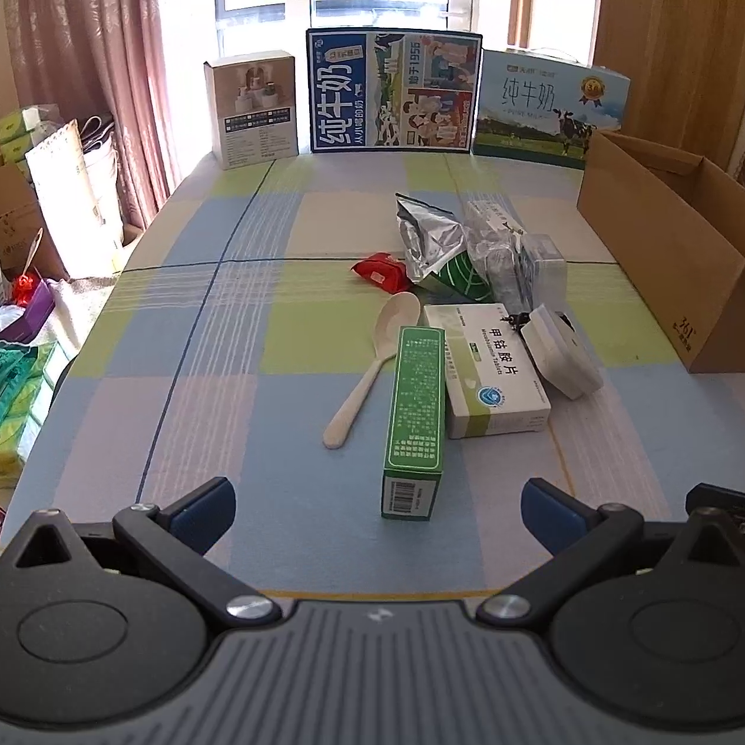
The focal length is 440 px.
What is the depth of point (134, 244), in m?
1.516
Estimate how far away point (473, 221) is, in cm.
49.6
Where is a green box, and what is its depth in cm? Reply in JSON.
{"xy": [418, 402], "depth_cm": 24.6}
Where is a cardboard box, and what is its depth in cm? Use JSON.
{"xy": [732, 285], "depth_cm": 27.3}
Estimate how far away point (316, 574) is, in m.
0.231
